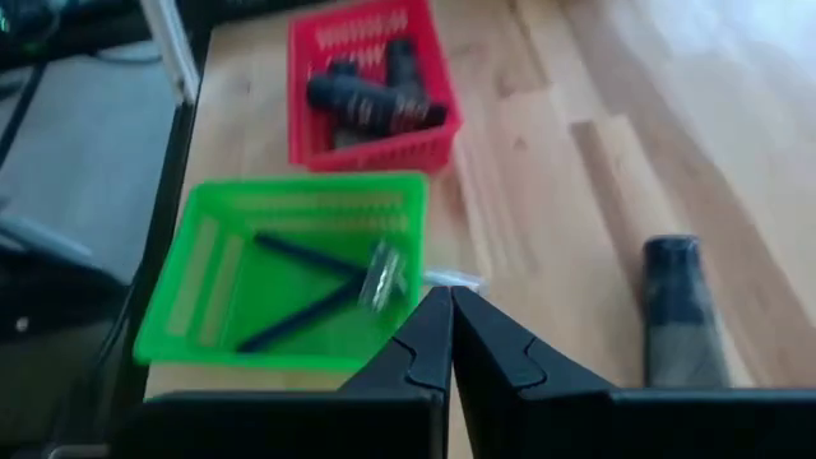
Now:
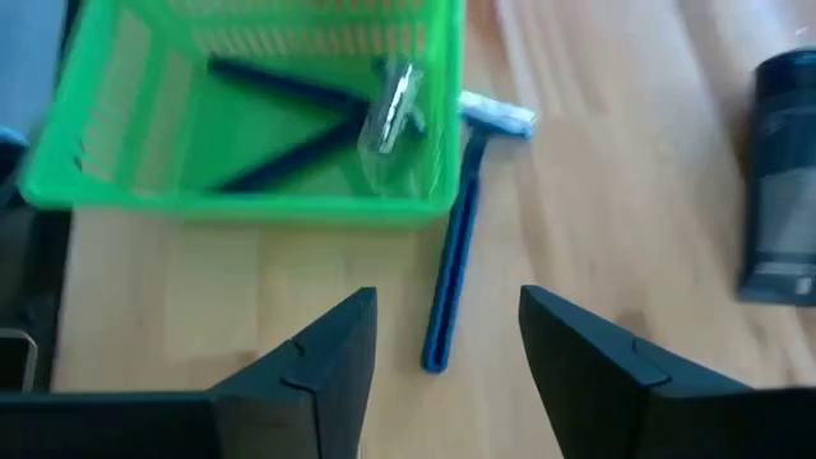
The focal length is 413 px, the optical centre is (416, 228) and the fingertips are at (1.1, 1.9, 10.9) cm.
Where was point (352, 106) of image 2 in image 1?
[354, 275]
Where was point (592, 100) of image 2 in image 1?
[530, 262]
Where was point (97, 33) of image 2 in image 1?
[186, 235]
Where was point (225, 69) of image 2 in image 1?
[265, 241]
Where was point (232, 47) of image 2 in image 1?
[271, 226]
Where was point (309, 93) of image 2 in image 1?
[324, 263]
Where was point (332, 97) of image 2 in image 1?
[340, 267]
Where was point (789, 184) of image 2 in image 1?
[669, 335]
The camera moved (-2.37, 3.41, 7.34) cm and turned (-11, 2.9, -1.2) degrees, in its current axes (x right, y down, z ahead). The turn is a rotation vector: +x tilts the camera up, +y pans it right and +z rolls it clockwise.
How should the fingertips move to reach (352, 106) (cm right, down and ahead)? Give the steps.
Match in image 1: (354, 275)
Lens distortion: small
Corrected for the turn = (354, 275) rotated by (11, -2.9, 1.2) degrees = (332, 194)
Disparity in y = 194 - 106 = 88 px
Pixels from centre = 194 - 228 = -34 px
Depth = (focal length * move down - pixels from centre * move ahead) / disparity = (413 * 3.41 - (-34) * 7.34) / 88 = (1408.33 - (-249.56)) / 88 = 1657.89 / 88 = 18.8 cm
Right of the camera = (x - centre x) * depth / focal length = (352 - 416) * 18.8 / 413 = -2.9 cm
Down from the camera = (y - centre y) * depth / focal length = (106 - 228) * 18.8 / 413 = -5.6 cm
Offset = (right, down, depth) - fingertips = (-2.9, -5.6, 18.8) - (1.1, 1.9, 10.9) = (-4.0, -7.5, 7.9) cm
Would closing now pinch that exact spot? no
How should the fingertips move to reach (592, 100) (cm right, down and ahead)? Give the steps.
Match in image 1: (530, 262)
Lens distortion: small
Corrected for the turn = (530, 262) rotated by (11, -2.9, 1.2) degrees = (508, 185)
Disparity in y = 185 - 100 = 85 px
Pixels from centre = 185 - 228 = -43 px
Depth = (focal length * move down - pixels from centre * move ahead) / disparity = (413 * 3.41 - (-43) * 7.34) / 85 = (1408.33 - (-315.62)) / 85 = 1723.95 / 85 = 20.3 cm
Right of the camera = (x - centre x) * depth / focal length = (592 - 416) * 20.3 / 413 = 8.7 cm
Down from the camera = (y - centre y) * depth / focal length = (100 - 228) * 20.3 / 413 = -6.3 cm
Offset = (right, down, depth) - fingertips = (8.7, -6.3, 20.3) - (1.1, 1.9, 10.9) = (7.6, -8.2, 9.4) cm
Would closing now pinch that exact spot? no
